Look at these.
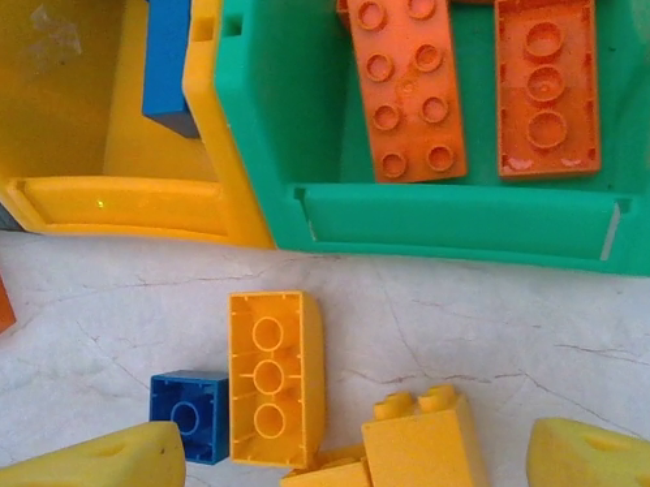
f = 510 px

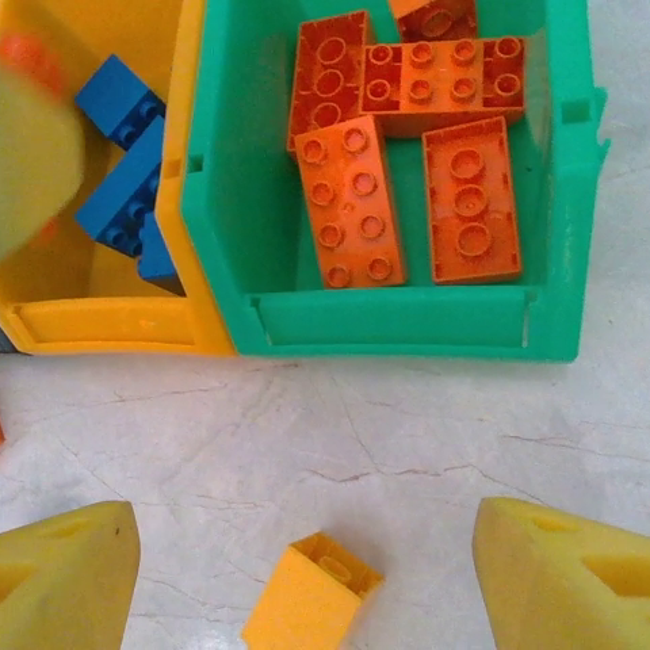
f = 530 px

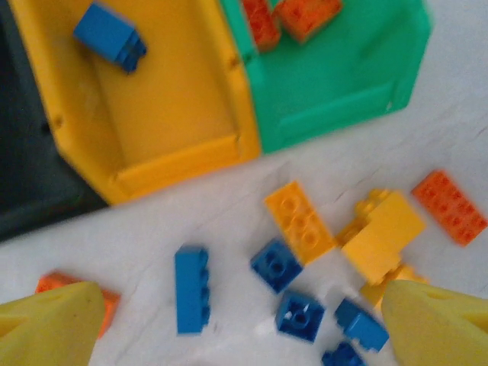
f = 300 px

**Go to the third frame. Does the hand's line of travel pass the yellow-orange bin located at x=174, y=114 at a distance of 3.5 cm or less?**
no

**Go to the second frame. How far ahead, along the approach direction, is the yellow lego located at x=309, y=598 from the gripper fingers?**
roughly 5.4 cm

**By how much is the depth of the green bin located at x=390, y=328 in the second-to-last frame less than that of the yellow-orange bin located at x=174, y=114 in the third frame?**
7.5 cm

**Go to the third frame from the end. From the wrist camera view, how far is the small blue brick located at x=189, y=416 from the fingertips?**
roughly 13.0 cm

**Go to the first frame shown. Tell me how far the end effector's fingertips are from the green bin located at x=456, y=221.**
roughly 8.1 cm

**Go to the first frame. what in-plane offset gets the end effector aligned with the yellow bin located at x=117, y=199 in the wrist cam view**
left by 8.8 cm and up by 0.6 cm

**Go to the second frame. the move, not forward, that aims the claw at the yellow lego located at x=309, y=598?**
right by 0.3 cm and down by 9.1 cm

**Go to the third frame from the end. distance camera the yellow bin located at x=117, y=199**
roughly 19.2 cm

